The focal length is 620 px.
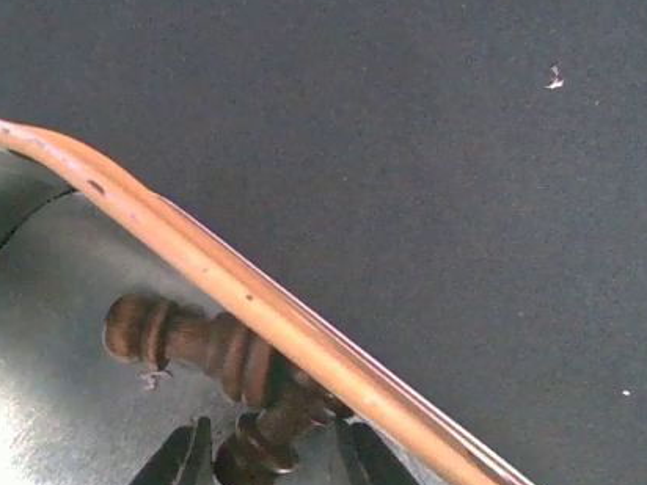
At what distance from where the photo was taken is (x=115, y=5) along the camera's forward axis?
0.108 meters

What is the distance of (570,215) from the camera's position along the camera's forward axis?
0.113m

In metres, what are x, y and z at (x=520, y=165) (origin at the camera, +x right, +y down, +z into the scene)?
(0.034, -0.014, 0.113)

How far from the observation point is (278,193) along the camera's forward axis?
0.357 feet

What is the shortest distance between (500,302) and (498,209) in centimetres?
1.6

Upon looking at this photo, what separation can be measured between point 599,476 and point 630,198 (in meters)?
0.049

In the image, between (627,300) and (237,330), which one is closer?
(237,330)

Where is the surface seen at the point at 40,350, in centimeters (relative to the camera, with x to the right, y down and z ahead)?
(-5.0, 1.9, 10.3)

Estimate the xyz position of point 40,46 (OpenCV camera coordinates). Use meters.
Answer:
(-0.051, -0.036, 0.106)

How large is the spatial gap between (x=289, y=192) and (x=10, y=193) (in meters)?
0.048

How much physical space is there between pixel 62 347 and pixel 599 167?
10.0 centimetres

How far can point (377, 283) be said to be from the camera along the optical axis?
11.0 cm

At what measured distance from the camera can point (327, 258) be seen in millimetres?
109

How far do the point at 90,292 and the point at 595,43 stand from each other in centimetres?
10.0

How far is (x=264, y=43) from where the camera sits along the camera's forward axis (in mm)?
110

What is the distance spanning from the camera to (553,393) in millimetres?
112

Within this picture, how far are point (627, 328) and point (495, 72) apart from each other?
51 mm

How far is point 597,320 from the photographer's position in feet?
0.371

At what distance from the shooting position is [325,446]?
105 mm
